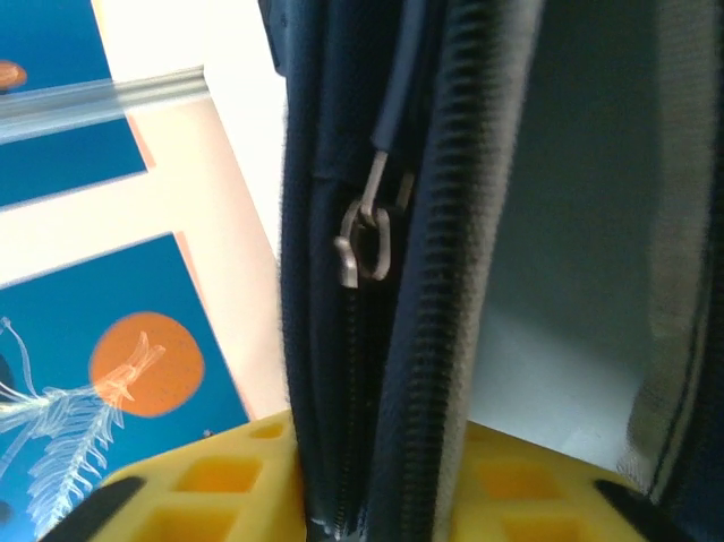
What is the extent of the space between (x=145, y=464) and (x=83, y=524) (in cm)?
1.4

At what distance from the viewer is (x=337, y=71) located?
0.056 m

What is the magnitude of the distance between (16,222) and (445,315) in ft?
2.617

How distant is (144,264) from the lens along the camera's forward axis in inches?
27.96

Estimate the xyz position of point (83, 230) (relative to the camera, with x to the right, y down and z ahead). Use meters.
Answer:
(-0.432, -0.063, 0.683)

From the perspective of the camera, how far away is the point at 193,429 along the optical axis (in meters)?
0.712

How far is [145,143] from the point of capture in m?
0.729

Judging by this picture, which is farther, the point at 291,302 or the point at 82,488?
the point at 82,488

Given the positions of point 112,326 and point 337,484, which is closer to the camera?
point 337,484

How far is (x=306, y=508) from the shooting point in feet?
0.228

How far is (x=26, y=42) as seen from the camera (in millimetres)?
549

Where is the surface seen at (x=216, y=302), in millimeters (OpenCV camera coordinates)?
(-243, 53, 745)

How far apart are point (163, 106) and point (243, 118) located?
0.236 metres

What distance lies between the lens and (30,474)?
2.045 ft

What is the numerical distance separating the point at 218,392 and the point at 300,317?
0.734 meters

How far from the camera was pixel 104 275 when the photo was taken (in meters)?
0.687

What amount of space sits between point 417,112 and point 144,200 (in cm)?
76.3

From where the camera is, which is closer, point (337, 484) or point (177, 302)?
point (337, 484)

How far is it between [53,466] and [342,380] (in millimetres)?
772

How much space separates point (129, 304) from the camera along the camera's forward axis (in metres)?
0.696

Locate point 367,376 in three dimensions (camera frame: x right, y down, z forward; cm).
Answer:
(0.1, 1.5, 6.2)
